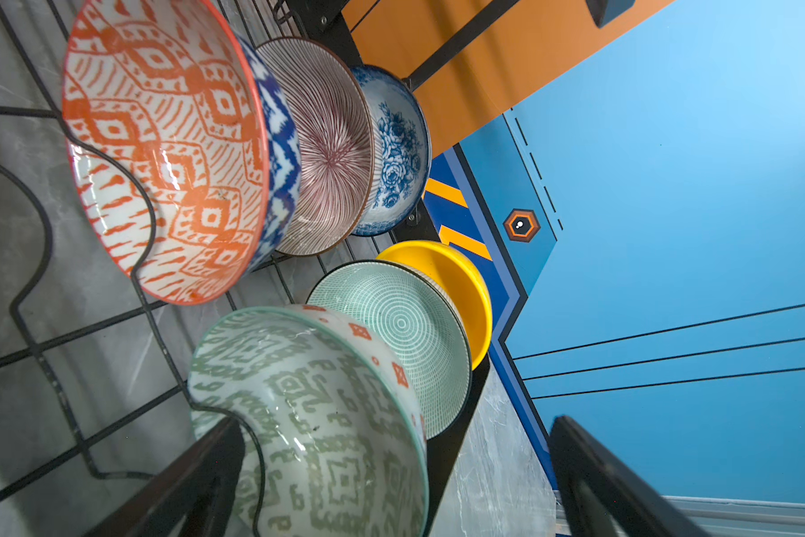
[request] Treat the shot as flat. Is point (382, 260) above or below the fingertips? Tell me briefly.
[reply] In the shot, point (382, 260) is above the fingertips.
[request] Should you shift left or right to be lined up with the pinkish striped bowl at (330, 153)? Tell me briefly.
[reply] I'm going with left.
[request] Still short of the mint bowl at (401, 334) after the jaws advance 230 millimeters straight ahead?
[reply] no
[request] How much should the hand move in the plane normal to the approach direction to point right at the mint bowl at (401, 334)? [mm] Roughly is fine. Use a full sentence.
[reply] It's 2 millimeters right and 81 millimeters down in the gripper's frame.
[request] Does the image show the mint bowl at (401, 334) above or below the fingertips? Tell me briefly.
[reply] In the image, the mint bowl at (401, 334) is above the fingertips.
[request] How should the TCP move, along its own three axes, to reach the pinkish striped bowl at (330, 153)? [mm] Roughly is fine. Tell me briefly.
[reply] You'd move 52 millimeters left, 51 millimeters up and 182 millimeters forward.
